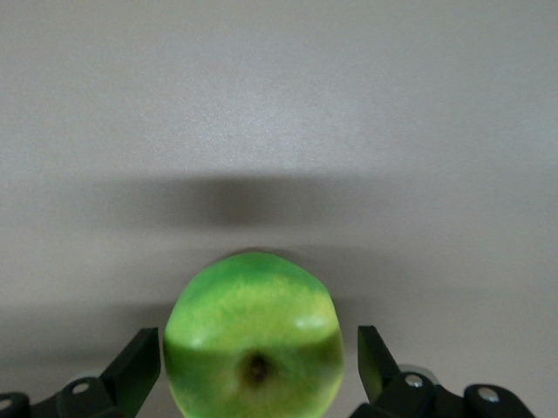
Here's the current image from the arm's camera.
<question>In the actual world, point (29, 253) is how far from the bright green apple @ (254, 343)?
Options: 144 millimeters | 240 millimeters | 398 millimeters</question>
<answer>144 millimeters</answer>
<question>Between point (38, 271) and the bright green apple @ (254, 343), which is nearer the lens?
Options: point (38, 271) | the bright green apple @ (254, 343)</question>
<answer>the bright green apple @ (254, 343)</answer>
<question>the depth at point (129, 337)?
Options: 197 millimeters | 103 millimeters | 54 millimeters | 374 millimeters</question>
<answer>197 millimeters</answer>
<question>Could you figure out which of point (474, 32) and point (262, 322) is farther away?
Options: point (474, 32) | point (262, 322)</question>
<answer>point (474, 32)</answer>
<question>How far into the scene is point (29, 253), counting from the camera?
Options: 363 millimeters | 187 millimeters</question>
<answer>187 millimeters</answer>
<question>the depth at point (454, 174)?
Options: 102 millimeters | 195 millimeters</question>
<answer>195 millimeters</answer>
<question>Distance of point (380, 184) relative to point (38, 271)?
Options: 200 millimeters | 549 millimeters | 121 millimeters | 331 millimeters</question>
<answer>200 millimeters</answer>
